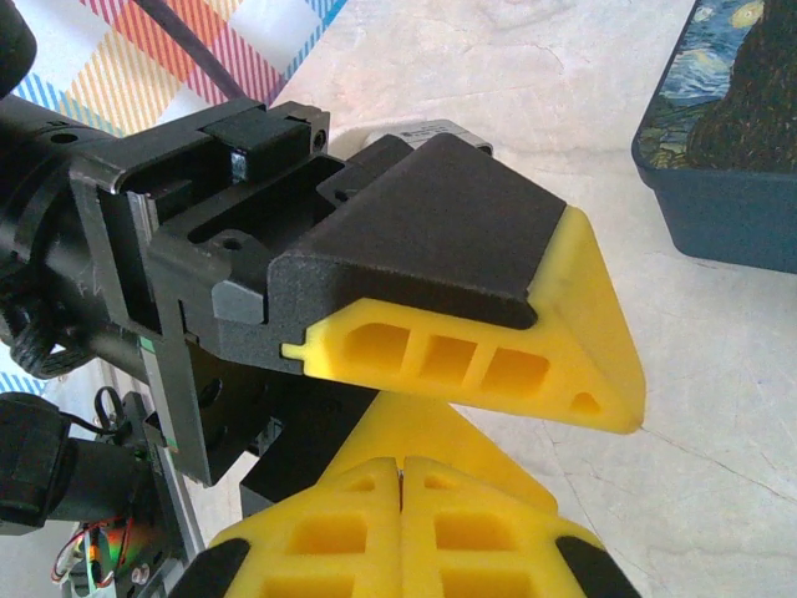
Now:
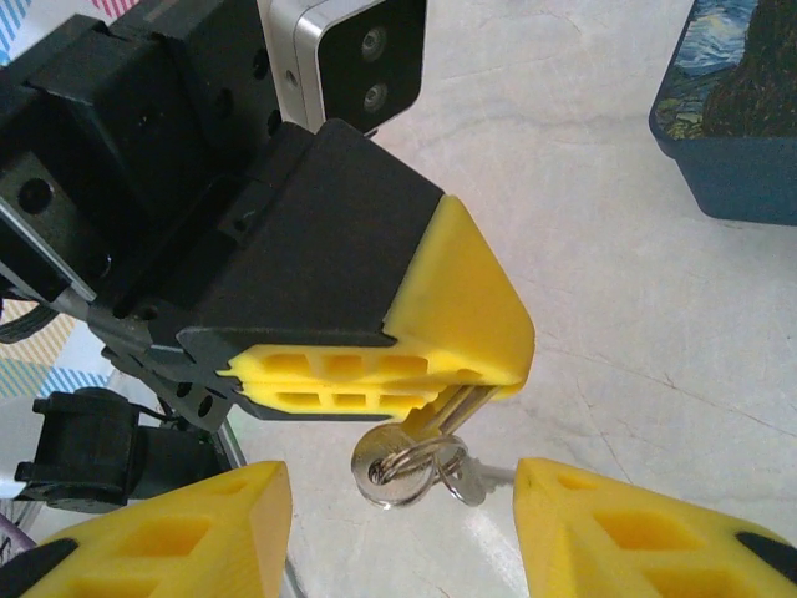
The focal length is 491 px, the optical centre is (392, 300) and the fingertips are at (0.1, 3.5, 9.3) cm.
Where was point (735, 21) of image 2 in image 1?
[721, 57]
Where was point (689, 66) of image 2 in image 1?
[673, 97]
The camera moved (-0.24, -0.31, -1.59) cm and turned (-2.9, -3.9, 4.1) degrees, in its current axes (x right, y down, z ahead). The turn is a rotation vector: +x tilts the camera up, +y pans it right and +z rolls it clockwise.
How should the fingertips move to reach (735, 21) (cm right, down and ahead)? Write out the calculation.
Match in image 1: (721, 57)
Lens distortion: small
Without the rotation = (721, 57) rotated by (2.9, 3.9, -4.1) degrees = (761, -14)
Parallax in y = -14 - 21 = -35 px
Pixels from centre = -14 - 300 = -314 px
Depth = (focal length · move down - pixels from centre · move ahead) / parallax = (491 · (-0.31) - (-314) · (-1.59)) / (-35) = (-152.21 - 499.26) / (-35) = -651.47 / (-35) = 18.6 cm
Right of the camera ≈ 13.1 cm
Down from the camera ≈ -10.7 cm
Offset = (right, down, depth) - fingertips = (13.1, -10.7, 18.6) - (0.1, 3.5, 9.3) = (13.0, -14.2, 9.3) cm
If I closed now, would that point be between the fingertips? no
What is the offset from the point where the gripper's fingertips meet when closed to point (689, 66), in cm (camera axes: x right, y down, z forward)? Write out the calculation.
Match in image 1: (673, 97)
Lens distortion: small
Without the rotation = (673, 97) rotated by (2.9, 3.9, -4.1) degrees = (709, 35)
Parallax in y = 35 - 66 = -31 px
Pixels from centre = 35 - 300 = -265 px
Depth = (focal length · move down - pixels from centre · move ahead) / parallax = (491 · (-0.31) - (-265) · (-1.59)) / (-31) = (-152.21 - 421.35) / (-31) = -573.56 / (-31) = 18.5 cm
Right of the camera = (x - centre x) · depth / focal length = (689 - 392) · 18.5 / 491 = 11.2 cm
Down from the camera = (y - centre y) · depth / focal length = (66 - 300) · 18.5 / 491 = -8.8 cm
Offset = (right, down, depth) - fingertips = (11.2, -8.8, 18.5) - (0.1, 3.5, 9.3) = (11.1, -12.3, 9.2) cm
If I closed now, would that point be between the fingertips? no
